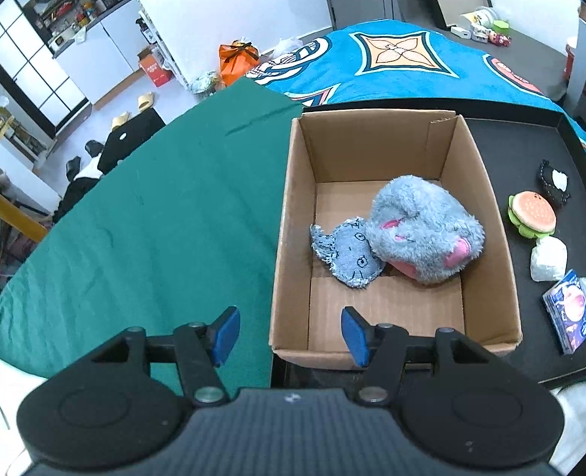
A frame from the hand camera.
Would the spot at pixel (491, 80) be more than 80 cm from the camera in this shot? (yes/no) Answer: No.
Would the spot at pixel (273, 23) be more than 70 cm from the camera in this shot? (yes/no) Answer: Yes.
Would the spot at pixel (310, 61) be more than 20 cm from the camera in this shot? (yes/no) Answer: Yes.
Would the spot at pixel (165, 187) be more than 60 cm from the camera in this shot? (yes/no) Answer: No.
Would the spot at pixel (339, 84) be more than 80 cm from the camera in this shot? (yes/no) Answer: No.
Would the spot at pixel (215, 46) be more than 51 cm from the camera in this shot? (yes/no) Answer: Yes.
